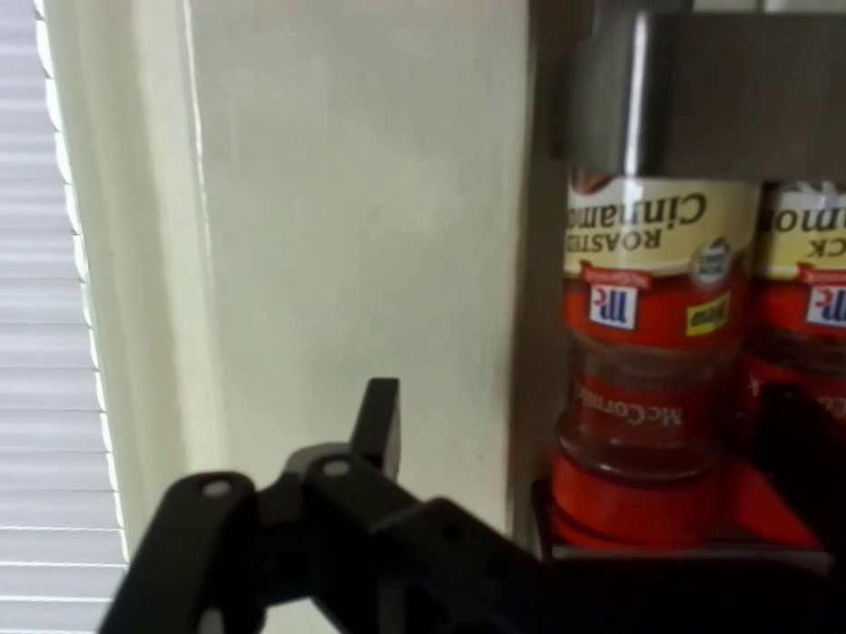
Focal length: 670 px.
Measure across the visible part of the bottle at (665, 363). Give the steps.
Real size ~ 3.7 cm
Opposite edges: (570, 357), (728, 368)
Size in the image = sqrt((728 - 570)**2 + (368 - 357)**2) = 158 px
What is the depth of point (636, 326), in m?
0.151
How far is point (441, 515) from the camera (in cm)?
9.5
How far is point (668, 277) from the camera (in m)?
0.145
